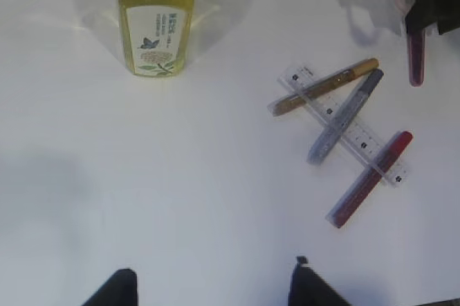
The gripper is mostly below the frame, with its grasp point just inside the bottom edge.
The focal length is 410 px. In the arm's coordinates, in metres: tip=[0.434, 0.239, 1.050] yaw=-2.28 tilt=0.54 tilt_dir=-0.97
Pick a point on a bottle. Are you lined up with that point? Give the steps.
Bottle: at (157, 34)
Where the gripper would land: (165, 265)
Error right in the image ≈ -0.015 m
Error up in the image ≈ 0.188 m
Image right, in the arm's axes = (cos(yaw), sin(yaw)) = (cos(-2.28), sin(-2.28)) = (-0.651, -0.759)
Image up, in the arm's axes = (-sin(yaw), cos(yaw)) = (0.759, -0.651)
Move = error right × image right + error up × image up = -0.015 × (-0.651, -0.759) + 0.188 × (0.759, -0.651) = (0.152, -0.111) m
Goal = tip + move = (0.434, 0.239) + (0.152, -0.111) = (0.586, 0.128) m
Length of the move = √(0.152² + (-0.111)²) = 0.188 m
Lined up (within 0.02 m)? 0.188 ≥ 0.02, so no
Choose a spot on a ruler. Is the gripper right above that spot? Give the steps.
Ruler: at (353, 128)
Where the gripper would land: (165, 265)
Error right in the image ≈ 0.198 m
Error up in the image ≈ 0.147 m
Image right, in the arm's axes = (cos(yaw), sin(yaw)) = (cos(-2.28), sin(-2.28)) = (-0.651, -0.759)
Image up, in the arm's axes = (-sin(yaw), cos(yaw)) = (0.759, -0.651)
Move = error right × image right + error up × image up = 0.198 × (-0.651, -0.759) + 0.147 × (0.759, -0.651) = (-0.017, -0.246) m
Goal = tip + move = (0.434, 0.239) + (-0.017, -0.246) = (0.417, -0.007) m
Length of the move = √((-0.017)² + (-0.246)²) = 0.247 m
Lined up (within 0.02 m)? 0.247 ≥ 0.02, so no
